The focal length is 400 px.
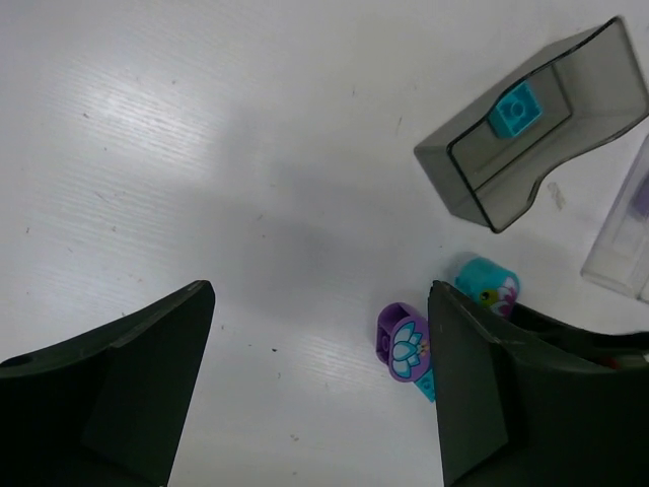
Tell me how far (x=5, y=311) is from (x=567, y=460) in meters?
0.36

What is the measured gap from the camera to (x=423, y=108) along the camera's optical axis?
326 mm

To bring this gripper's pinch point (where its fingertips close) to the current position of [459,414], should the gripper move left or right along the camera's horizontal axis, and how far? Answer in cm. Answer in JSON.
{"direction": "right", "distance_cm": 4.3}

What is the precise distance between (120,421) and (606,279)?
0.47m

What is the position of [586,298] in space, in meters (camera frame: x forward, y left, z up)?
(0.413, -0.274, -0.054)

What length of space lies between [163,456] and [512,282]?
286mm

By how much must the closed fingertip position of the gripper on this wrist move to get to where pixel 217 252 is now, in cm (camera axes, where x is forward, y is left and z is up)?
(16.6, 7.9, 1.3)

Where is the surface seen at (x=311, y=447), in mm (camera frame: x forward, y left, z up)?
(378, 12, -191)

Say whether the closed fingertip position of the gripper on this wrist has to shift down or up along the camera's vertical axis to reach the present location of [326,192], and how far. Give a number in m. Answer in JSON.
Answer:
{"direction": "up", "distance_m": 0.061}

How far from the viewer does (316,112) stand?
30.7cm

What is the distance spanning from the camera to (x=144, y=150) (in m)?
0.29

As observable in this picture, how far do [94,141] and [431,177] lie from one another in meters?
0.26

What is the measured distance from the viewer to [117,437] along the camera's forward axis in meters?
0.09

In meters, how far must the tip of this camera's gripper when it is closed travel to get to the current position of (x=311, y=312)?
0.20

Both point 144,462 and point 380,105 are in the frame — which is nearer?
point 144,462

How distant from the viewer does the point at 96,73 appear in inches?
10.58

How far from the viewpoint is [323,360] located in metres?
0.36

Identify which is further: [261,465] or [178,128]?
[261,465]

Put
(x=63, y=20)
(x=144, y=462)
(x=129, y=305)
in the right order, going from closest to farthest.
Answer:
(x=144, y=462)
(x=63, y=20)
(x=129, y=305)

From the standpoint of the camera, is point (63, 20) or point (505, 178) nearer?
point (63, 20)

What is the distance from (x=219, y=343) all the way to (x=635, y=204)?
0.43 meters

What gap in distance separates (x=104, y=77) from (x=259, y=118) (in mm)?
107

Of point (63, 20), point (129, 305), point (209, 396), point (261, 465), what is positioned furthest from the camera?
point (261, 465)

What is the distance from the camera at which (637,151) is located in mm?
384

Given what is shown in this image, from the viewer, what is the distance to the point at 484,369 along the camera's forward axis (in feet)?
0.29

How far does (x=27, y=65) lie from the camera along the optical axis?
259mm

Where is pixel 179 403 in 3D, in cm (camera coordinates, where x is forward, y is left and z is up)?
(12.0, 4.4, -4.7)
